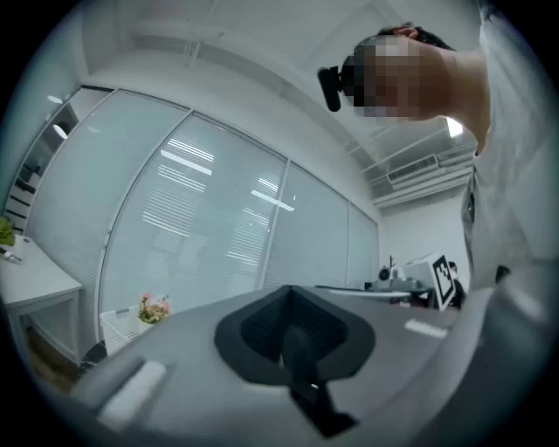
| the spot at pixel column 231, row 127 distance from viewpoint | 50.7 inches |
| the spot at pixel column 176, row 196 camera distance | 34.7 inches |
| farther from viewpoint the spot at pixel column 186, row 205 vs the spot at pixel column 272, row 150 | the spot at pixel column 272, row 150 |
| closest between the spot at pixel column 178, row 223 and the spot at pixel column 291, row 258 | the spot at pixel column 178, row 223 |
| estimated depth of the spot at pixel column 224, row 172 | 45.3 inches |
